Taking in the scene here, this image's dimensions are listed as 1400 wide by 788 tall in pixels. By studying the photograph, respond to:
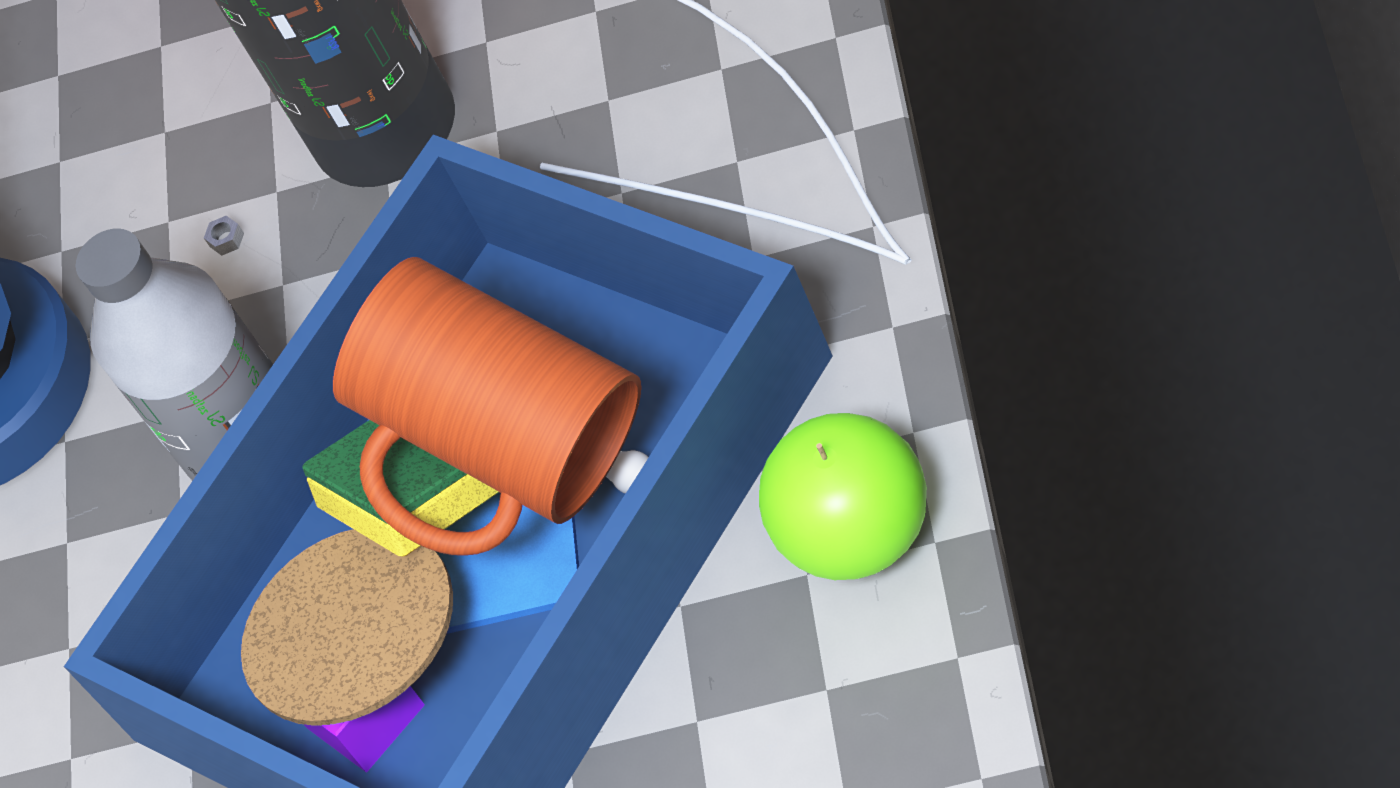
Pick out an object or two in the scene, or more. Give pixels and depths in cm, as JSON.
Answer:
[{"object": "mug", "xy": [480, 401], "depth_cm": 135.2}, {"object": "bottle", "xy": [169, 344], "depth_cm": 140.3}]

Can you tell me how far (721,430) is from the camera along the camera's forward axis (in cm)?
139.5

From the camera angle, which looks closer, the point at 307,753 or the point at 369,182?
the point at 307,753

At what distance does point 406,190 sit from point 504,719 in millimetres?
284

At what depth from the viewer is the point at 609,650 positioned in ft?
4.512

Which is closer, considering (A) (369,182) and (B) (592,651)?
(B) (592,651)

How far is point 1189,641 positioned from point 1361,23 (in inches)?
16.62

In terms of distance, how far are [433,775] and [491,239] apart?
278 millimetres

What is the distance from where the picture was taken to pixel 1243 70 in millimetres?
2324

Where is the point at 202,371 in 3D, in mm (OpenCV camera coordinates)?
(-219, -10, 1418)

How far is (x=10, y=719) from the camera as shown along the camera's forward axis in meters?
1.478

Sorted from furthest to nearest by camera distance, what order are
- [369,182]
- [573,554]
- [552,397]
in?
[369,182] → [573,554] → [552,397]

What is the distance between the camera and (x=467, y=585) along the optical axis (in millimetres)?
1440

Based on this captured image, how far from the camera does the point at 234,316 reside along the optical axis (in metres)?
1.437

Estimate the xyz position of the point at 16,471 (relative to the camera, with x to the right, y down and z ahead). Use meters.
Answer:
(-0.328, 0.037, 1.543)

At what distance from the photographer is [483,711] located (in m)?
1.409

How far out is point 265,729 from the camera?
1.434m

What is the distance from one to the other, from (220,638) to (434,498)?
0.453 ft
